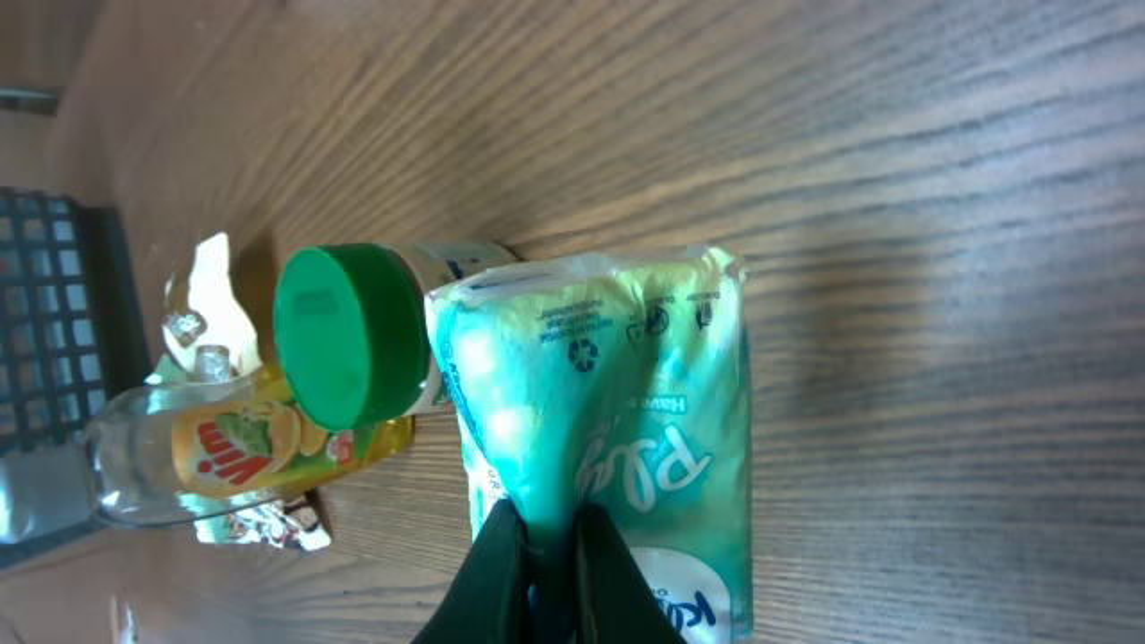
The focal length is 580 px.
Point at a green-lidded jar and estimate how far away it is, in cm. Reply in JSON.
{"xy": [360, 367], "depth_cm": 18.6}
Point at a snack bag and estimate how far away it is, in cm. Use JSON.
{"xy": [591, 342], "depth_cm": 8.8}
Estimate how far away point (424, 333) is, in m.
0.20
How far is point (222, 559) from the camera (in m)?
0.55
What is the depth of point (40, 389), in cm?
54.1
